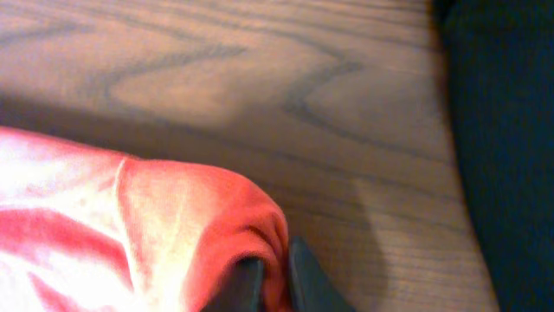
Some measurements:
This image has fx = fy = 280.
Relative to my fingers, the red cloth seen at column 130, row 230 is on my left.
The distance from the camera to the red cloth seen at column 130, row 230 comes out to 17 cm.
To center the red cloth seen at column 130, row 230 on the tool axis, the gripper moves 9 cm left and 4 cm down.
